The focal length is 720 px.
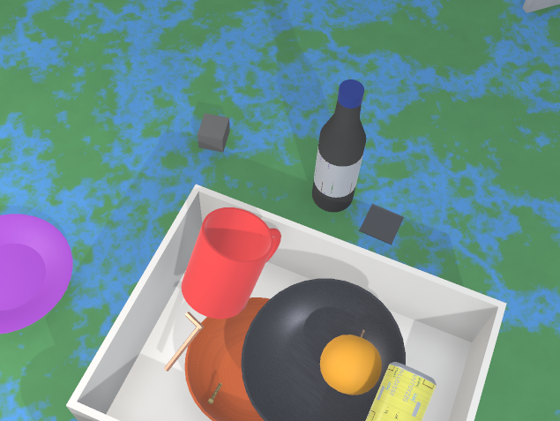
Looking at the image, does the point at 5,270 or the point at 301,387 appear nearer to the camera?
the point at 301,387

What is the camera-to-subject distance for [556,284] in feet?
3.189

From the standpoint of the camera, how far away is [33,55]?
115.0cm

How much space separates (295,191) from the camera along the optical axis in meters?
1.036

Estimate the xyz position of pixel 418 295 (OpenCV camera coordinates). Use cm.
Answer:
(17.1, 10.4, 87.7)

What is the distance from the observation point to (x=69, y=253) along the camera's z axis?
952mm

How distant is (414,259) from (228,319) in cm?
27.4

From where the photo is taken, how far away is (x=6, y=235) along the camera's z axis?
3.193 ft

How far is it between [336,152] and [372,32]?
0.389m

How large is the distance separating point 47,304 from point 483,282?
576 mm

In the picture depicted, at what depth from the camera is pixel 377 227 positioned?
100.7 centimetres

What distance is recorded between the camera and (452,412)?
2.821 feet

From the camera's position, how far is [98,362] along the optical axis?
77.3cm

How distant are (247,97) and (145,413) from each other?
0.505 m

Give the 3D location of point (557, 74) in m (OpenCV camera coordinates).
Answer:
(0.459, -0.224, 1.171)
